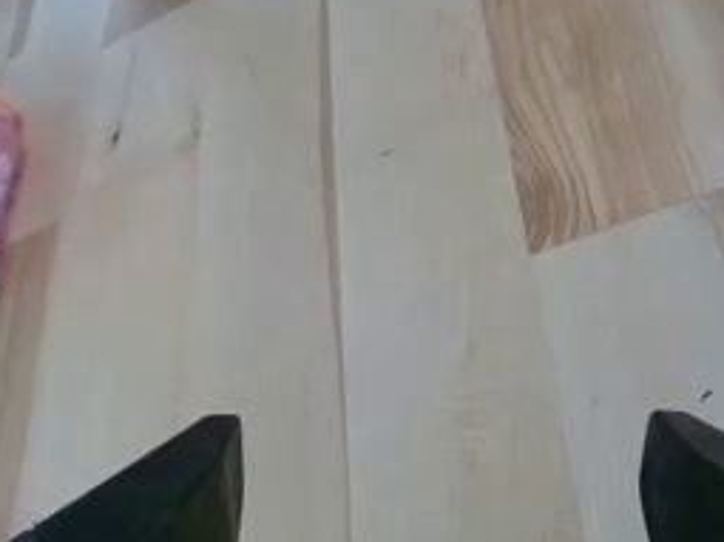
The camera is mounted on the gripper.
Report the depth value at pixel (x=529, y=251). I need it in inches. approx. 7.4 inches
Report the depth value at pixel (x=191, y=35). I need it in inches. approx. 11.7 inches
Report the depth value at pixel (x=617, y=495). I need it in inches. approx. 6.0 inches
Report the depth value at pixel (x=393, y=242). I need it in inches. approx. 8.1 inches
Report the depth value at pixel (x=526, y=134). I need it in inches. approx. 8.0 inches
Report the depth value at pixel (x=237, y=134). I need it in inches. approx. 10.1 inches
